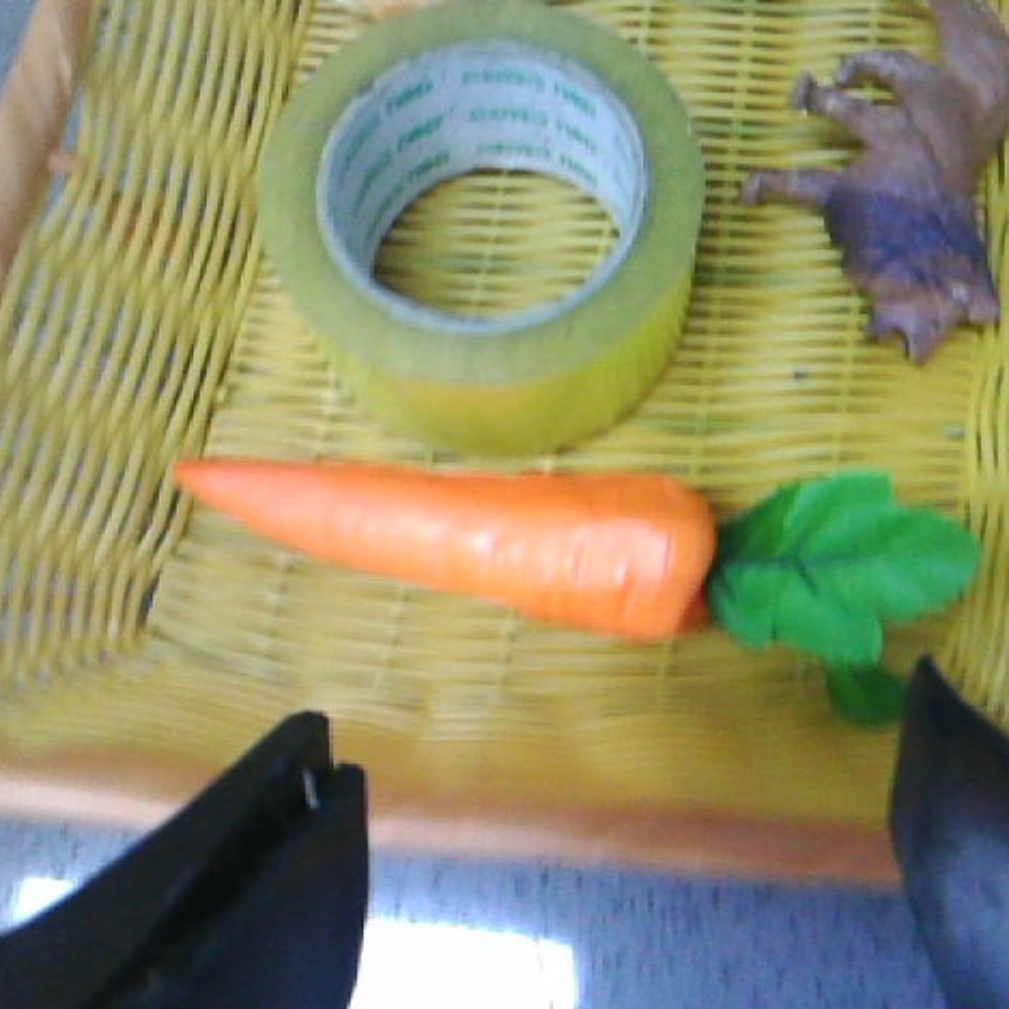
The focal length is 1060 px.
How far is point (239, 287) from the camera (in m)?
0.310
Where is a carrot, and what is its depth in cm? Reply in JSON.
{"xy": [581, 549], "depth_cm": 24.8}
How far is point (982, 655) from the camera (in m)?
0.262
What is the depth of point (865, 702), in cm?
26.0
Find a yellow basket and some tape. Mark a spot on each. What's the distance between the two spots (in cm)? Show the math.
Yellow basket: at (119, 635), depth ≈ 26.9 cm
Tape: at (448, 91), depth ≈ 28.7 cm
Difference in the image plane ≈ 16.5 cm
Depth difference = 28.7 - 26.9 = 1.8 cm
Total distance = sqrt(difference in the image plane^2 + depth difference^2) = sqrt(16.5^2 + 1.8^2) = 16.6 cm
